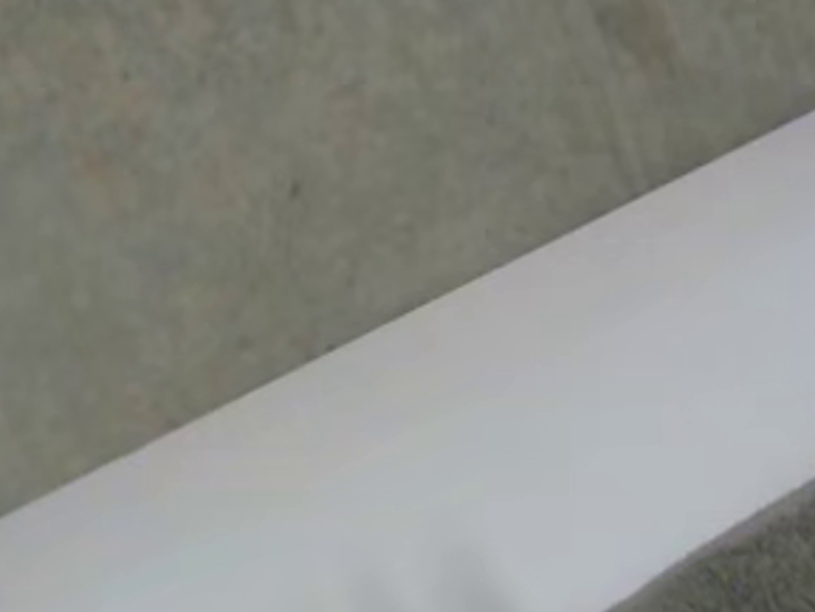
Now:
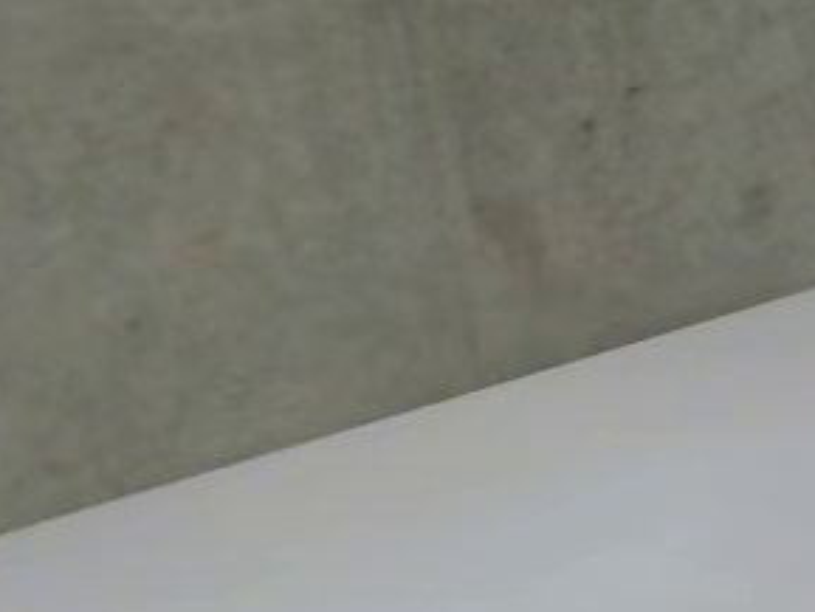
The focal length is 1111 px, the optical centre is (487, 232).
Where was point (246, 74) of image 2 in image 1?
out of view
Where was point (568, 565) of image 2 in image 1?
[797, 300]
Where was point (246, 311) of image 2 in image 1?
[398, 159]
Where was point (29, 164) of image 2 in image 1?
[166, 47]
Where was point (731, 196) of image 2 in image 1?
out of view
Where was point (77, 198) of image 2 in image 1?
[217, 73]
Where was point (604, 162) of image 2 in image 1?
out of view
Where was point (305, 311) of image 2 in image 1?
[454, 149]
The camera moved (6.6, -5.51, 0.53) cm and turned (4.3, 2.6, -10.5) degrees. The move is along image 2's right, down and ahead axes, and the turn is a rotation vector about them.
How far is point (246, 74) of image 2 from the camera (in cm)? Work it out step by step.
Match in image 1: out of view, so can't triangulate
Estimated depth ≈ 65.9 cm
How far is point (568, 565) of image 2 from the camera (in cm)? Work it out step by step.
Match in image 1: (797, 300)
Lens distortion: small
With the camera's turn undone = (797, 300) rotated by (-4.3, -2.6, 10.5) degrees = (721, 433)
Shift in x = 721 − 568 = 153 px
Pixels from centre = 721 − 487 = 234 px
Depth = (focal length × move right − pixels from centre × move ahead) ÷ shift = (1111 × 6.6 − 234 × 0.53) ÷ 153 = (7332.6 − 124.02) ÷ 153 = 7208.58 ÷ 153 = 47.1 cm
